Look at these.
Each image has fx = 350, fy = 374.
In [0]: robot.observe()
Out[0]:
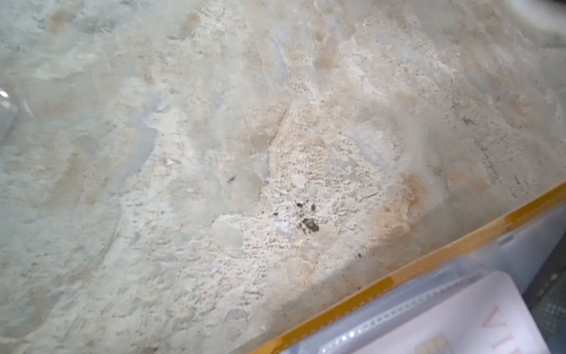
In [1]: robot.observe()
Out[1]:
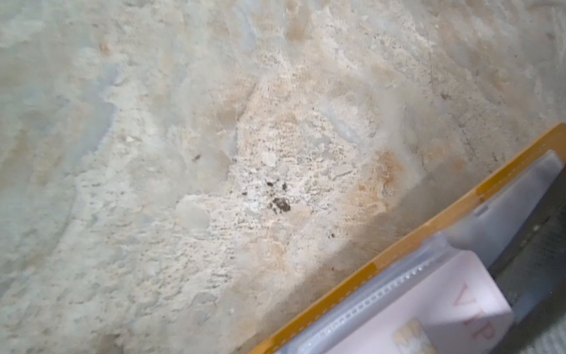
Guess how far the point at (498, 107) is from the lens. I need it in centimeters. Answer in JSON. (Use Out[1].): {"estimate_cm": 15.9}
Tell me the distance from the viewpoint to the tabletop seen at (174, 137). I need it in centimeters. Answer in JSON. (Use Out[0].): {"estimate_cm": 11.6}
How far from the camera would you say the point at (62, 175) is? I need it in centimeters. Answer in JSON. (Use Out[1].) {"estimate_cm": 10.0}
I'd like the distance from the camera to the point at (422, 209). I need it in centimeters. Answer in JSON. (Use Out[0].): {"estimate_cm": 13.1}
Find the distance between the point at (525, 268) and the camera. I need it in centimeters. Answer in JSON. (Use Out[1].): {"estimate_cm": 9.3}
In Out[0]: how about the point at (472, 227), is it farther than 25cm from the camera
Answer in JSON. {"estimate": false}
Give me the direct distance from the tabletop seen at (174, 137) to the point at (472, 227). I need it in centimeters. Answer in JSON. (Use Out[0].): {"estimate_cm": 11.6}
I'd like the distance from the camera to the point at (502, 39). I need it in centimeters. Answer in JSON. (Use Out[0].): {"estimate_cm": 17.8}
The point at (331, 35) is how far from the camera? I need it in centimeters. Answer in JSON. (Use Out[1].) {"estimate_cm": 14.3}
